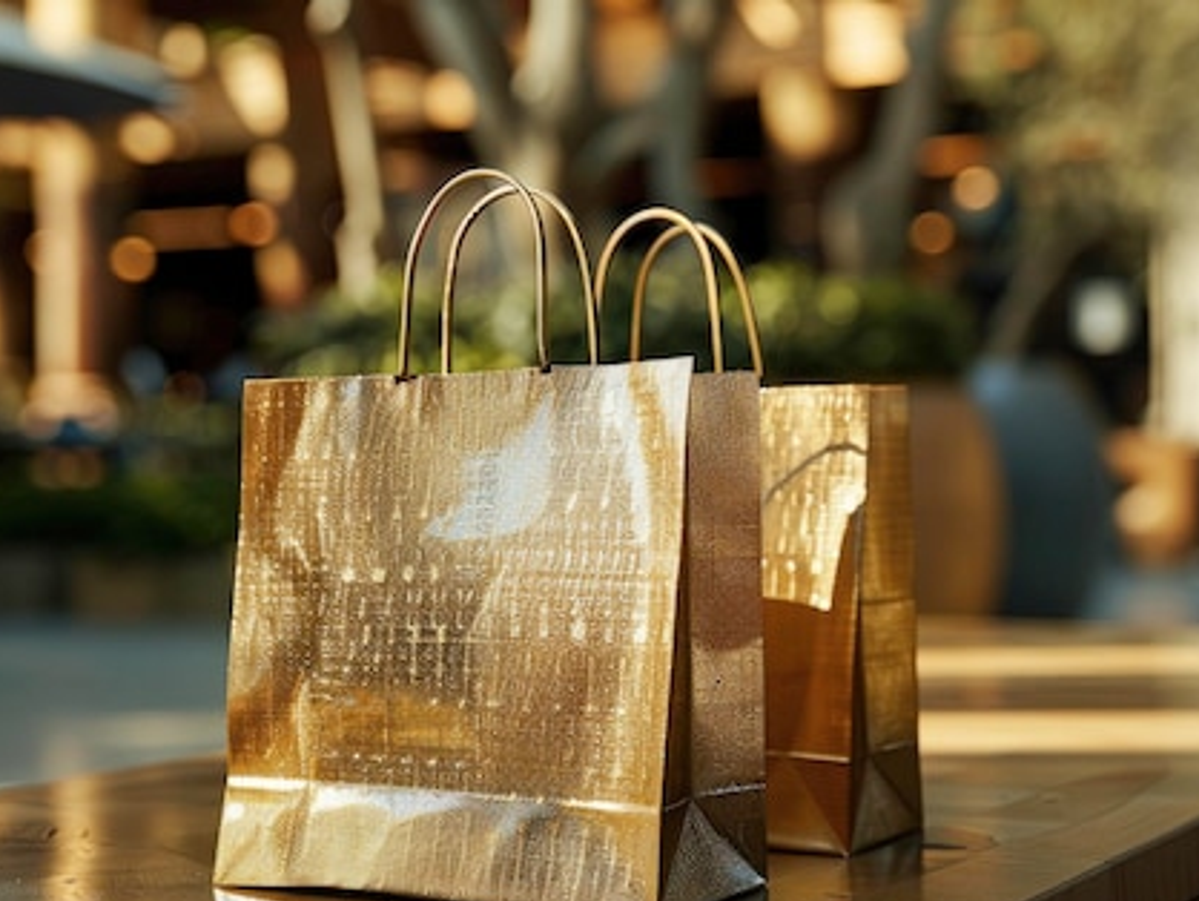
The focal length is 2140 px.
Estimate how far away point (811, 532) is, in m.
1.202
